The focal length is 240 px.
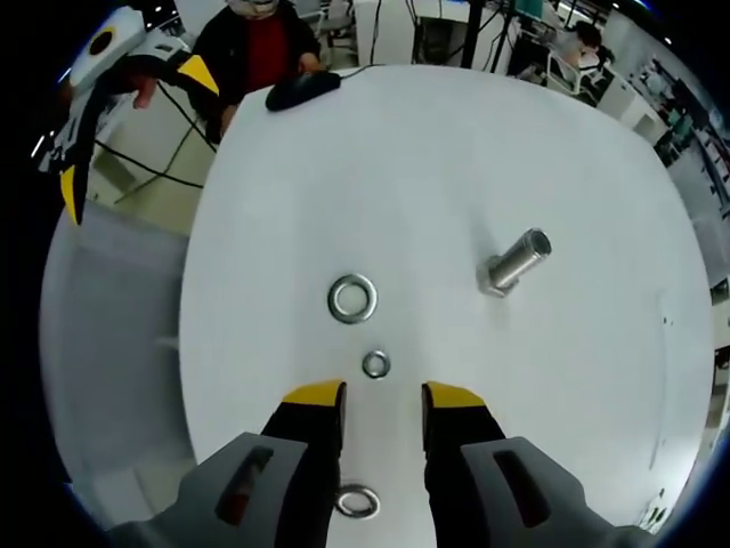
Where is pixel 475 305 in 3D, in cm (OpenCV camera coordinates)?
(7.5, 1.9, 16.7)

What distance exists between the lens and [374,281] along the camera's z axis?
17.6 cm

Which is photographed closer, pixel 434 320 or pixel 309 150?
pixel 434 320

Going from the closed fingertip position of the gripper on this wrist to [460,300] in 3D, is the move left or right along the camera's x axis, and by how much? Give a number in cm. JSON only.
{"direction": "right", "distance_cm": 5.9}

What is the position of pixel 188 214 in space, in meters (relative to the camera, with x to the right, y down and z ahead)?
(-0.880, -0.312, 0.876)

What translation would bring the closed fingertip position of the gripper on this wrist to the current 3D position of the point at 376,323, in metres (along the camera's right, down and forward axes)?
(-0.002, -0.031, 0.041)

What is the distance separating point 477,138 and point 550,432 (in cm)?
30.0

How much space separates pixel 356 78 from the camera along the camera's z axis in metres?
0.27

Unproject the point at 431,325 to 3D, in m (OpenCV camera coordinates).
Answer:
(0.041, 0.032, 0.165)

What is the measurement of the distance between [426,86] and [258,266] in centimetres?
32.3

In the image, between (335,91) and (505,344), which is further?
(335,91)

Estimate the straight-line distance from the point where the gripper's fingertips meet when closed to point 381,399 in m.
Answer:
0.03

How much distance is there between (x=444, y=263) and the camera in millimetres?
178

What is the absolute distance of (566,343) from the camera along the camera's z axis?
0.15 m

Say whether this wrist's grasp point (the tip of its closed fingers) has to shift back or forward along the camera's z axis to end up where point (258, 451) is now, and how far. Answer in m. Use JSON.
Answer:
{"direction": "back", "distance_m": 0.076}

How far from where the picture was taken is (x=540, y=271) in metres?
0.17

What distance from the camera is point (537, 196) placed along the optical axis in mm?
196

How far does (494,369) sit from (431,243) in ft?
0.35

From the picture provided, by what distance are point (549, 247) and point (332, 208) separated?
164mm

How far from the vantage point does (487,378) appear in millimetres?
151

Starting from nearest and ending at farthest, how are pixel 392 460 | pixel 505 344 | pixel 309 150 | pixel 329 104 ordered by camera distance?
pixel 392 460 → pixel 505 344 → pixel 309 150 → pixel 329 104

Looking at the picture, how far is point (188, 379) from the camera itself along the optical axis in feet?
0.51

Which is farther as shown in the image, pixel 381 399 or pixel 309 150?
pixel 309 150

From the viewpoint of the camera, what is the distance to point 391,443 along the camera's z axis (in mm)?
140

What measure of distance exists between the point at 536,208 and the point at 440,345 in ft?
0.54

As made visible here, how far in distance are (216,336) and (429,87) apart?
1.288 feet

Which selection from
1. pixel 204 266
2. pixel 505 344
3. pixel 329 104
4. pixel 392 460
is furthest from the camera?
pixel 329 104
